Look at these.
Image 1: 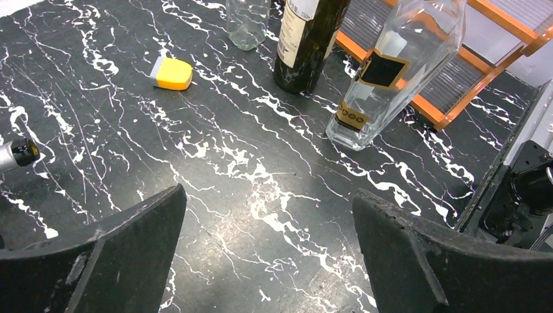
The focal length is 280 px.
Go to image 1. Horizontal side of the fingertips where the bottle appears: right
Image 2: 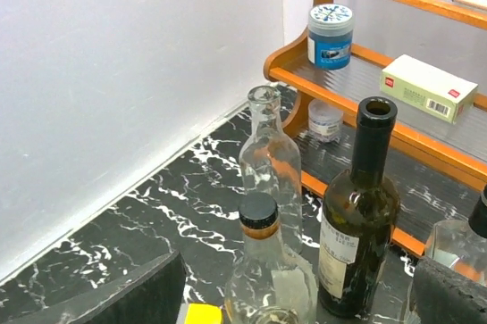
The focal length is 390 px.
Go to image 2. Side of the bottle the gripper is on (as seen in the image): left
